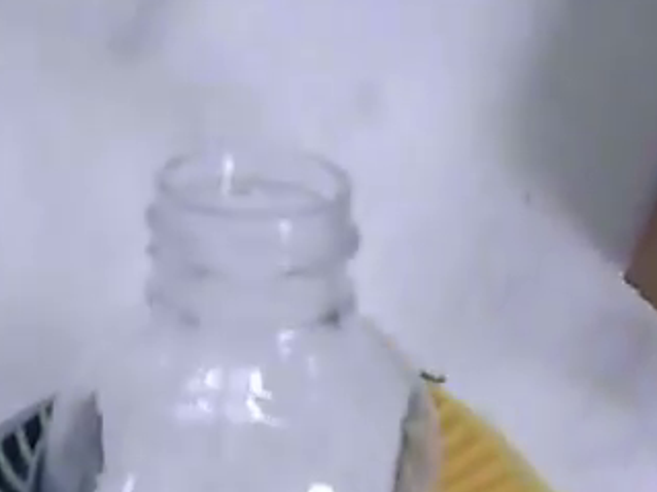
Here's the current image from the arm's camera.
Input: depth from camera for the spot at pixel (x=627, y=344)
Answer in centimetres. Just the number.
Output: 19.3
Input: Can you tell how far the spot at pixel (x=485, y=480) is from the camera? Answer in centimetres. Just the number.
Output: 10.9
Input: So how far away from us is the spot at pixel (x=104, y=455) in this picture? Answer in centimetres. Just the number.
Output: 9.8
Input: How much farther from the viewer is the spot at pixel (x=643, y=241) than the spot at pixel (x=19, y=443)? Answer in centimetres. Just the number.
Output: 7.8
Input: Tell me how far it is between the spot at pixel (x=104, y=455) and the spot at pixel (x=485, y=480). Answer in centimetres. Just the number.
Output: 4.3
